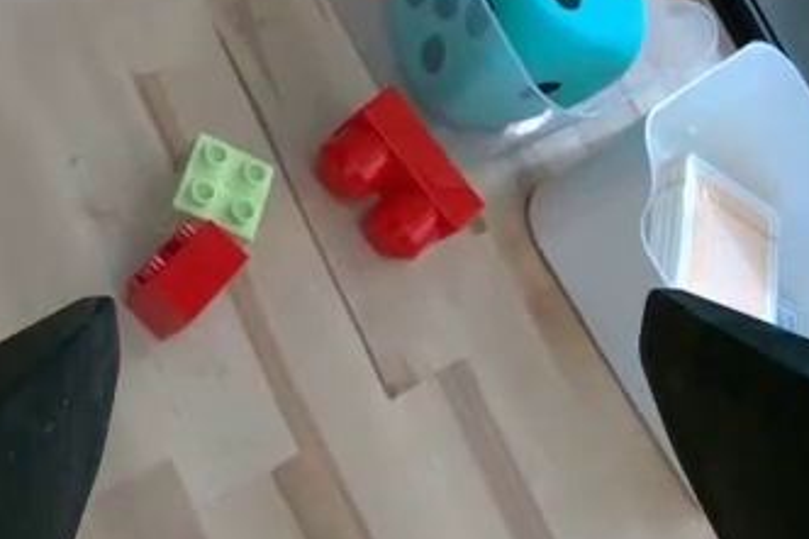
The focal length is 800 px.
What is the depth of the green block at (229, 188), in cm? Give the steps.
Actual size ≈ 3.2 cm
Edge pixels: (185, 168), (265, 205)
Size in pixels = √((265 - 185)² + (205 - 168)²) = 88 px
Distance from the camera = focal length × actual size / size in pixels = 800 × 3.2 / 88 = 29.1 cm
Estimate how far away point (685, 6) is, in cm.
45.9
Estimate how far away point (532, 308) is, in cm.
36.1
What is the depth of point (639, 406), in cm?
36.5
